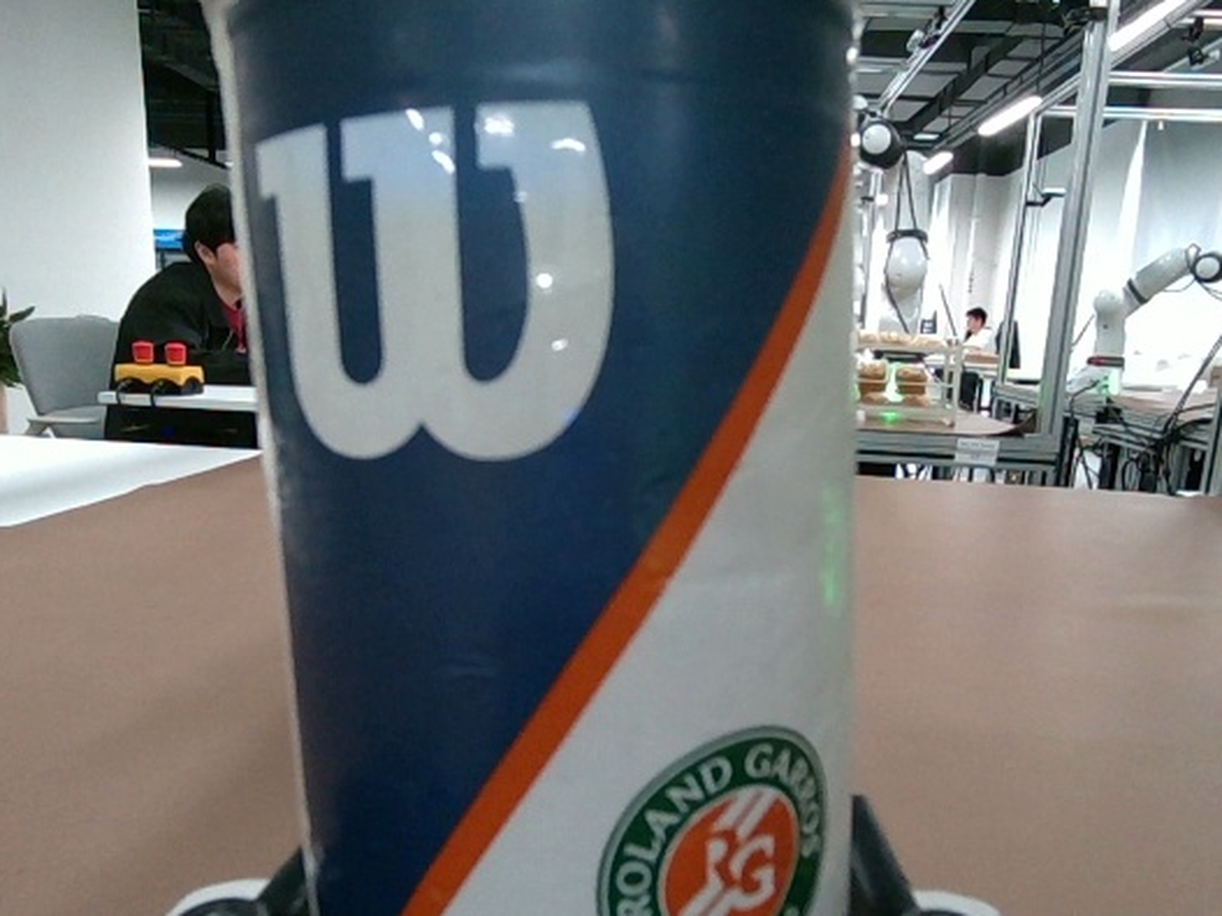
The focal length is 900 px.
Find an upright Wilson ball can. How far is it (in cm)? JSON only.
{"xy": [553, 509], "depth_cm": 7.8}
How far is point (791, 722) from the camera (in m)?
0.090
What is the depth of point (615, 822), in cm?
8.4
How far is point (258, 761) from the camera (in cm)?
35.7
